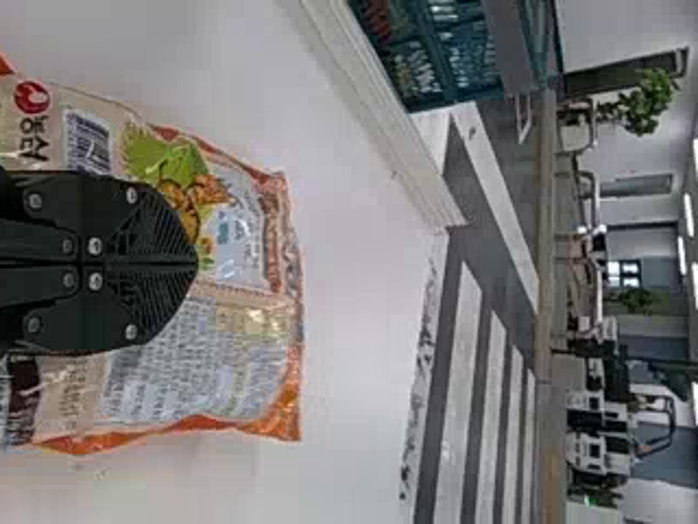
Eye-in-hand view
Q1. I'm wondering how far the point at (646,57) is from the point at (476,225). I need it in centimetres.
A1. 818

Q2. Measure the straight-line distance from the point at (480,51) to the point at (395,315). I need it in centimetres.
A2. 29

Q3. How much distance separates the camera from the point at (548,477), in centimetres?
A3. 620

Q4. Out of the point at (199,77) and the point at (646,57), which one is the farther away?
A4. point at (646,57)

